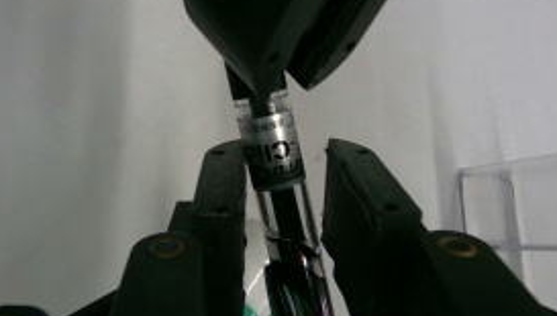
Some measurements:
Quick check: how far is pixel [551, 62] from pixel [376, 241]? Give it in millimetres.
356
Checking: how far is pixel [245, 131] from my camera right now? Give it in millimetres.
91
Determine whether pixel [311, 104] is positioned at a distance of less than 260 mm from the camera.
Yes
